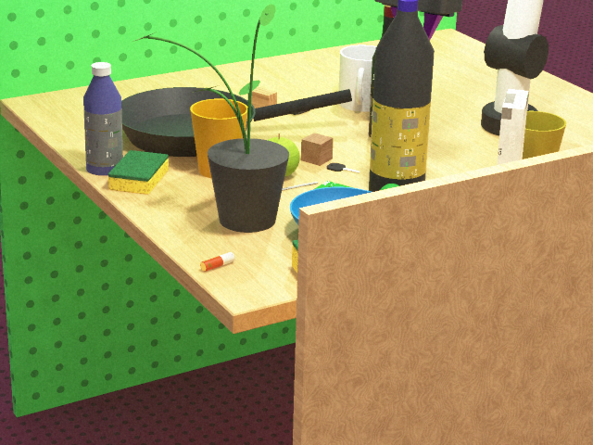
Operator: From this vantage point, how far off is the sponge @ (138, 171), in feet?
Robot: 7.1
Operator: The block @ (263, 97) or the battery @ (217, 261), which one's closer?
Robot: battery
Operator: which is nearer, the pan @ (176, 118) or the point at (392, 167)
Robot: point at (392, 167)
Operator: how far away is the point at (164, 115) from the camera in this shot
I need it in feet.
Robot: 8.1
Operator: Estimate the distance between the camera and the point at (559, 118). I need it in feet.
Robot: 7.4
Operator: I want to know how far the point at (379, 148) is from the camera. I need it in feet.
Robot: 7.0
